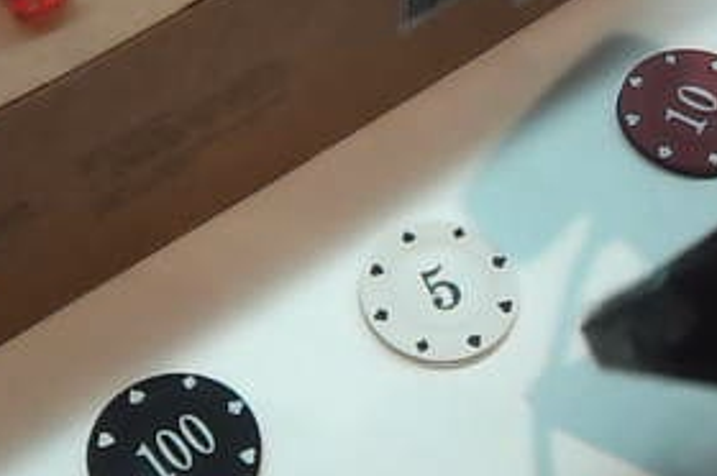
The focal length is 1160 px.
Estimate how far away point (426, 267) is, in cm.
28.0
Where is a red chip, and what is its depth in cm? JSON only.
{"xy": [690, 111], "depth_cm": 30.0}
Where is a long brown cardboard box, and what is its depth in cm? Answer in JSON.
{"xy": [26, 116], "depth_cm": 22.1}
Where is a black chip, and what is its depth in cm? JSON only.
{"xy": [177, 454], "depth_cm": 25.7}
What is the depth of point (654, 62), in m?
0.31
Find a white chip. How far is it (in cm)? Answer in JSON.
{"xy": [436, 293], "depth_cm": 27.7}
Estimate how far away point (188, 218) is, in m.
0.28
